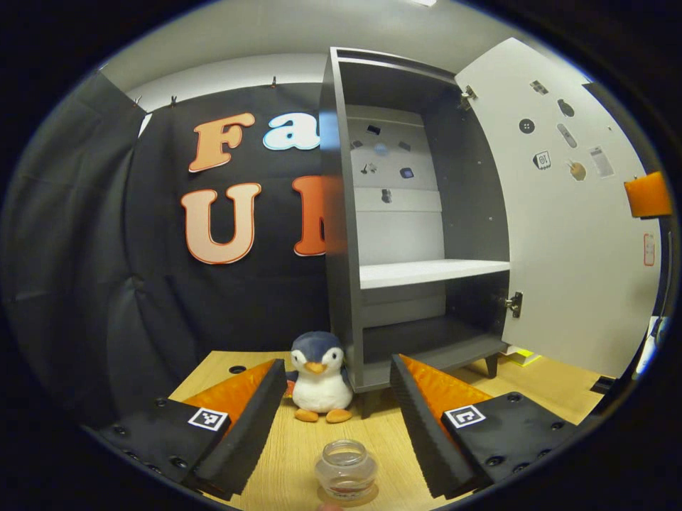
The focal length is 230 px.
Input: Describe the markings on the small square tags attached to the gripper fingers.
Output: black and white marker pattern
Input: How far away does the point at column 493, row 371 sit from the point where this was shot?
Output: 40.5 centimetres
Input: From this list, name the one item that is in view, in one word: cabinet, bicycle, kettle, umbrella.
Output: cabinet
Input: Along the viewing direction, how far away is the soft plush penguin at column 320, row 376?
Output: 39.0 centimetres
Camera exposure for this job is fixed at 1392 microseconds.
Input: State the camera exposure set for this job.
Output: 1392 microseconds
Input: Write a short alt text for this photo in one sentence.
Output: A gripper faces a plush toy and a clear jar on a wooden surface beside an open grey cabinet.
